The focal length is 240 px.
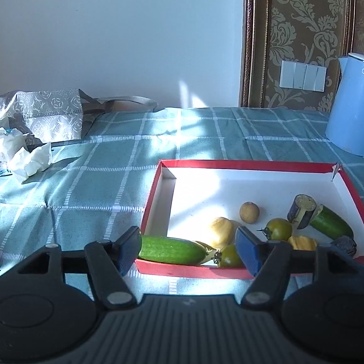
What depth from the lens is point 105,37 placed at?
2.061 feet

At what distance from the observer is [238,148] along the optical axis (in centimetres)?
46.8

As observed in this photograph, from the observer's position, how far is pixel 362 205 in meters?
0.27

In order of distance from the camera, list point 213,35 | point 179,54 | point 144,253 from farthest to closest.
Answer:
1. point 179,54
2. point 213,35
3. point 144,253

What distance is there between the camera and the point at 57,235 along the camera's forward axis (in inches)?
11.74

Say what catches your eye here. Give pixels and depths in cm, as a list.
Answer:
- paper bag [48,115]: 47.5 cm
- red-rimmed white tray [262,165]: 36.8 cm
- blue kettle [362,105]: 39.7 cm
- long cucumber [170,249]: 24.6 cm

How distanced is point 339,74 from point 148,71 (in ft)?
2.17

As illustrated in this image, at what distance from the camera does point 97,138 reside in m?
0.51

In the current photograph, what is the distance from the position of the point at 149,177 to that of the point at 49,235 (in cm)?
18.9

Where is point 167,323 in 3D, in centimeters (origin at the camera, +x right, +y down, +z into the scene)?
(-0.4, 3.5, 5.0)

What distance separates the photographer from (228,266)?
229 millimetres

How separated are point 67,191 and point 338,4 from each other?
0.92m

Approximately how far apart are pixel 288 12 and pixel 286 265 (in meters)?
0.74

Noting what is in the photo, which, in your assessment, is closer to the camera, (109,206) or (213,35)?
(109,206)

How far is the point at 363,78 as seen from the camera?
367 millimetres

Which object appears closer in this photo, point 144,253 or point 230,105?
point 144,253

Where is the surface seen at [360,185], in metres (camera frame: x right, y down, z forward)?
(0.347, 0.011, 0.361)

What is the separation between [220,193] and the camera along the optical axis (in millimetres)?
358
